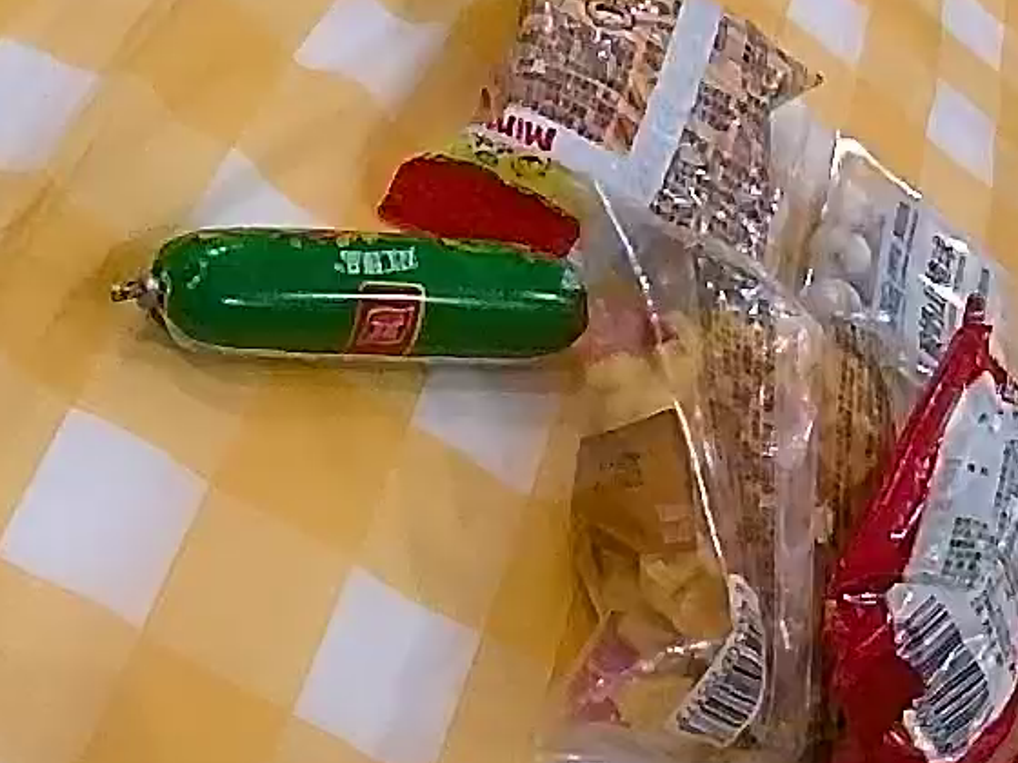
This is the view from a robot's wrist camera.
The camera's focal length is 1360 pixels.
The green sausage-shaped snack measures 2.2 cm across.
In the real world, the longest dimension of the green sausage-shaped snack is about 8.6 cm.
From the lens, the green sausage-shaped snack is about 22.7 cm away.
